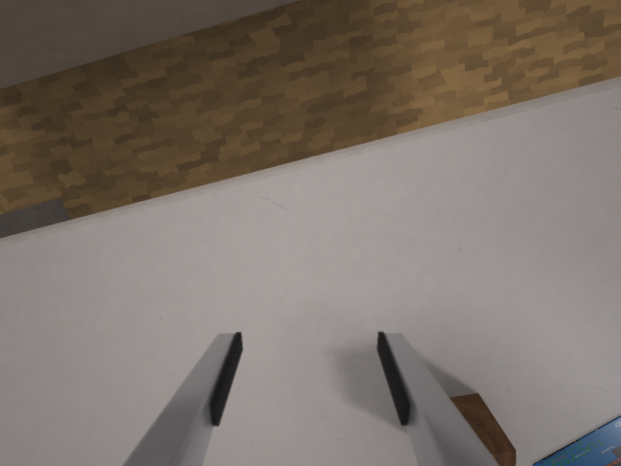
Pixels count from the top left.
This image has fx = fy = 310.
Along the camera's viewing axis, the card @ (590, 449) is 20.5 cm out.
The end effector reaches the point at (262, 443) with its fingertips after moving 3.1 cm to the left, 11.9 cm down and 5.2 cm forward.
In the left-right direction, the card @ (590, 449) is displaced from the claw by 18.9 cm to the right.
